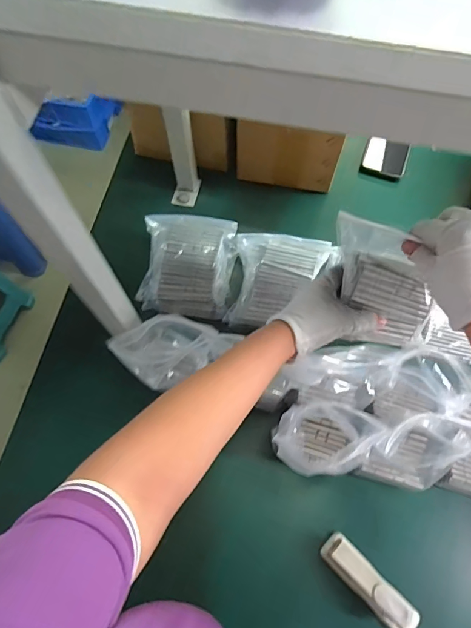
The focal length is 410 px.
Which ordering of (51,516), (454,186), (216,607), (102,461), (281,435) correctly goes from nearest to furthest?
(51,516)
(102,461)
(281,435)
(216,607)
(454,186)

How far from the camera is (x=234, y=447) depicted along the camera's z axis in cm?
57.0

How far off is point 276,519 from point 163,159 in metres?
0.655

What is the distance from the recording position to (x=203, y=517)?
0.540m

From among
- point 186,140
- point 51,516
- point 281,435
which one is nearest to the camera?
point 51,516

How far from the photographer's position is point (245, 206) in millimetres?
755

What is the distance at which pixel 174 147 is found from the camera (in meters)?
0.649

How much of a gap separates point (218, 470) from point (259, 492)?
0.214 ft

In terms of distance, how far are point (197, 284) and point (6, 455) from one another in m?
0.362

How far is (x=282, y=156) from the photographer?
26.32 inches

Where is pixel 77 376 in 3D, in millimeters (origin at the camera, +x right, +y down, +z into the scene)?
(-236, 95, 620)

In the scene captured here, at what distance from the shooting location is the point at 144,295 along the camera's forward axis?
0.623m

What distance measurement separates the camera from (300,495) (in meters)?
0.564

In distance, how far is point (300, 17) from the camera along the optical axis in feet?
0.661

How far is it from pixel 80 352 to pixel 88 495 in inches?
15.19

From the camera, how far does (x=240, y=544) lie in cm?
54.0

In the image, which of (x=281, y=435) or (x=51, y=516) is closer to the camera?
(x=51, y=516)

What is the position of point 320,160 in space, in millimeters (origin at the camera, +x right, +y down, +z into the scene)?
(137, -245, 671)

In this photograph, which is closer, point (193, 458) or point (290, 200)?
point (193, 458)

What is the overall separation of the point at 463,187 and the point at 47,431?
802mm

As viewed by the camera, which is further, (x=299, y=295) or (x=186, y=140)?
(x=186, y=140)

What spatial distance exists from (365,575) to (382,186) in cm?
62.9

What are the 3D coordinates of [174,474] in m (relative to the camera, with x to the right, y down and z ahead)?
(-0.047, 0.123, 0.311)
